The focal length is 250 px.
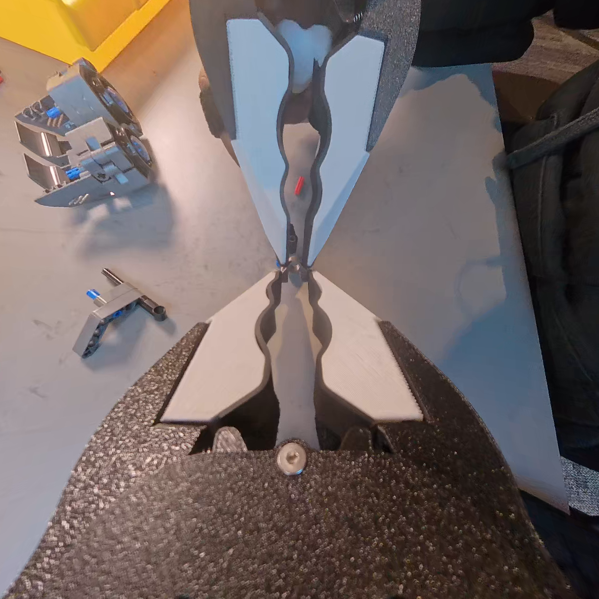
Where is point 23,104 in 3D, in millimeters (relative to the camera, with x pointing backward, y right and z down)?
(-206, -226, -160)

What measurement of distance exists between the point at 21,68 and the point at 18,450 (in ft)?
0.99

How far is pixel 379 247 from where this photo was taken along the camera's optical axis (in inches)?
7.89

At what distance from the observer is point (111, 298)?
15.7cm

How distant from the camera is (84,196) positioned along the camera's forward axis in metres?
0.17

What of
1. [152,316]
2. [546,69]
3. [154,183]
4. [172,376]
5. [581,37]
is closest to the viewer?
[172,376]

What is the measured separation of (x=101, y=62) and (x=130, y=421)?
12.22 inches

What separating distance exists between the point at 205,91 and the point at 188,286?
0.372ft

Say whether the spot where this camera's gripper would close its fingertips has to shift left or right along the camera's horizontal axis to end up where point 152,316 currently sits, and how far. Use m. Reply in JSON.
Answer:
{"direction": "left", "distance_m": 0.099}

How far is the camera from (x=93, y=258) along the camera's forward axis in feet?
0.58

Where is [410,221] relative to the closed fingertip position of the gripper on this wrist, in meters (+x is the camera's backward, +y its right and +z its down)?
(-0.057, 0.092, -0.051)

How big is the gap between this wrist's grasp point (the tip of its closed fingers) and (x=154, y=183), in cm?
14.5

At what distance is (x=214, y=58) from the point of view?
102 mm

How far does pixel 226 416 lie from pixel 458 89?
367mm

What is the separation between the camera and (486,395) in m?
0.17

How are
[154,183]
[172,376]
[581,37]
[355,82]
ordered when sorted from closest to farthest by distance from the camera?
[172,376] < [355,82] < [154,183] < [581,37]

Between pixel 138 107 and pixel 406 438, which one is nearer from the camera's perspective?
pixel 406 438

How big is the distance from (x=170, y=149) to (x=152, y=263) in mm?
103

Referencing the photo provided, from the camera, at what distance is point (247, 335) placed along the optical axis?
0.09 metres

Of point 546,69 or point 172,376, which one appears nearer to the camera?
point 172,376

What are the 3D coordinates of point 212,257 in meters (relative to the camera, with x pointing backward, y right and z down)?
(-0.185, -0.064, -0.031)

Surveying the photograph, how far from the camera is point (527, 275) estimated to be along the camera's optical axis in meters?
0.20

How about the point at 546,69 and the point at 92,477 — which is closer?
the point at 92,477

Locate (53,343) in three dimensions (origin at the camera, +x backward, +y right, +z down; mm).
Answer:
(-158, -155, 27)

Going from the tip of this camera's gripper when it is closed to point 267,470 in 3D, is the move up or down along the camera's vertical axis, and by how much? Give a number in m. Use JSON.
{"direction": "down", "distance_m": 0.049}

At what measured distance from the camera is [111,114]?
0.17 m

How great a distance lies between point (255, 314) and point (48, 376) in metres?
0.15
